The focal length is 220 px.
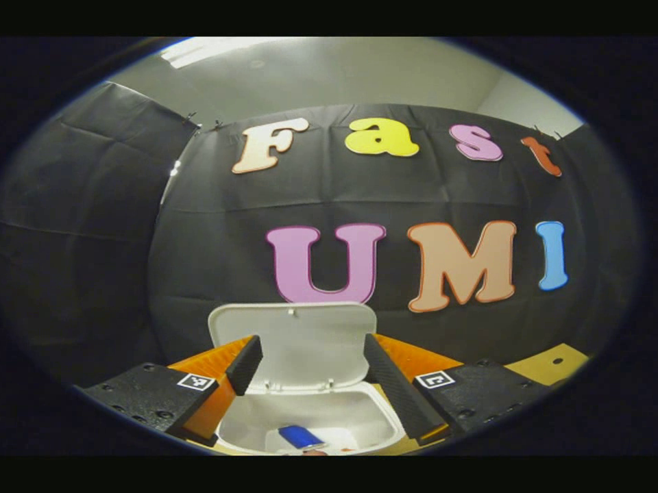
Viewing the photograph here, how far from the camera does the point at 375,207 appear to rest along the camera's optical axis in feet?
1.833

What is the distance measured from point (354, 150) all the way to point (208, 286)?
67.0cm

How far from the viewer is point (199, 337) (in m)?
0.574

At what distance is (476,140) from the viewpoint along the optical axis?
537mm

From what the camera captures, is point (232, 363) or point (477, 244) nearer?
point (232, 363)

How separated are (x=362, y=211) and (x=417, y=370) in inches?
20.04

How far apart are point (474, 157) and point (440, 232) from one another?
34.1 cm

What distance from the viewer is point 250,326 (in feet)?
0.696

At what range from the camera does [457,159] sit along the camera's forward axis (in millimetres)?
529

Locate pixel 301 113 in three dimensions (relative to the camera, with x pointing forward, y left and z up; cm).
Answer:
(69.8, 9.8, 60.2)

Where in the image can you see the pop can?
(301, 436)

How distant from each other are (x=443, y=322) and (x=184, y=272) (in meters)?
0.813

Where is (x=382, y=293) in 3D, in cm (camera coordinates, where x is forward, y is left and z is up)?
(53.3, -13.8, -13.7)

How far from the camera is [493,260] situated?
0.483 metres

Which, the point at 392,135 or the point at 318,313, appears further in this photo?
the point at 392,135

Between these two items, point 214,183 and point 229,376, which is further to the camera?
point 214,183

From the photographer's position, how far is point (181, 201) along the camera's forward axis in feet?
2.075

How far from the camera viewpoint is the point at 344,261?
55.5cm
